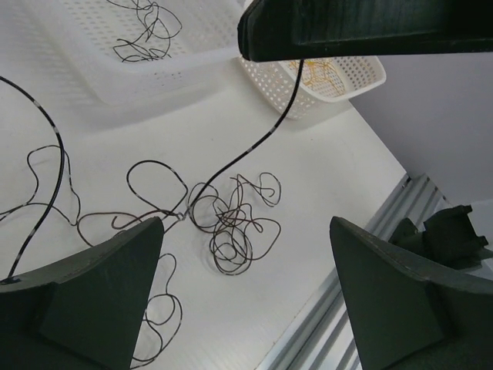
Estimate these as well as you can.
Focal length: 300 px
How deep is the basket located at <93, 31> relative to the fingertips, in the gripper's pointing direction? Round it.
Roughly 14 in.
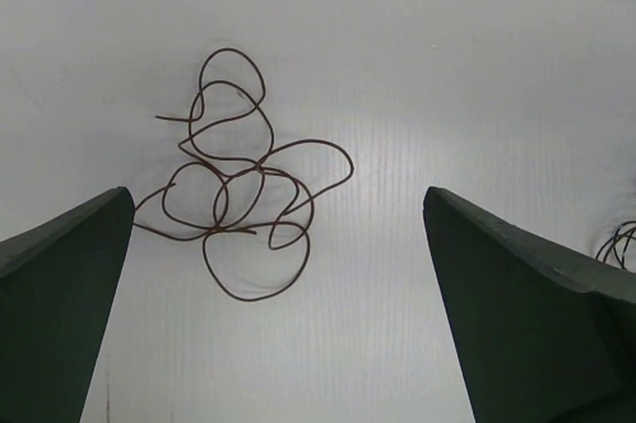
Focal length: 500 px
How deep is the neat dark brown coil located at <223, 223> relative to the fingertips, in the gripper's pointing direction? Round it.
Roughly 3 in.
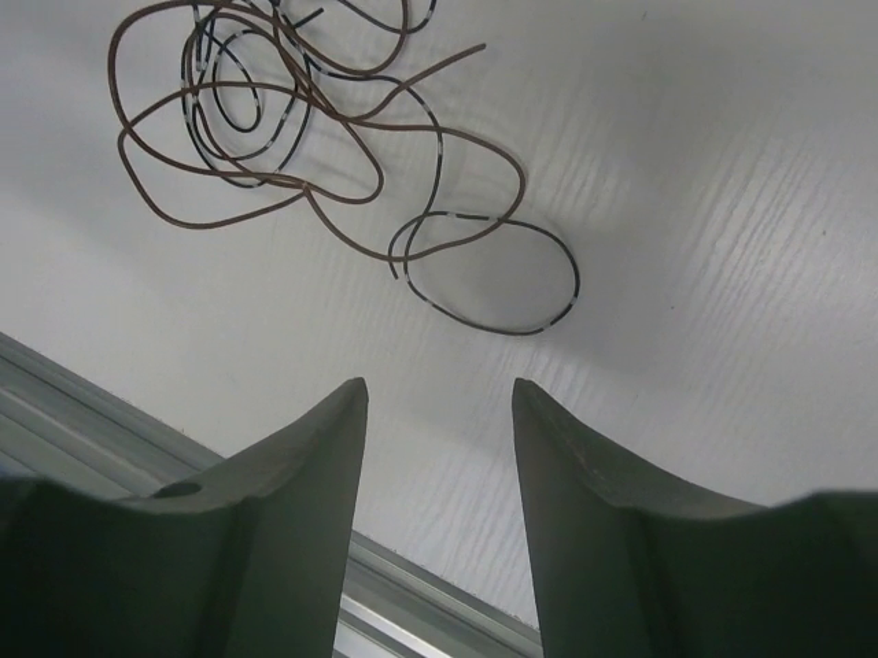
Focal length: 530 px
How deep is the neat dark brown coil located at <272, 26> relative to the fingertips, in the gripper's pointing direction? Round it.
Roughly 6 in.
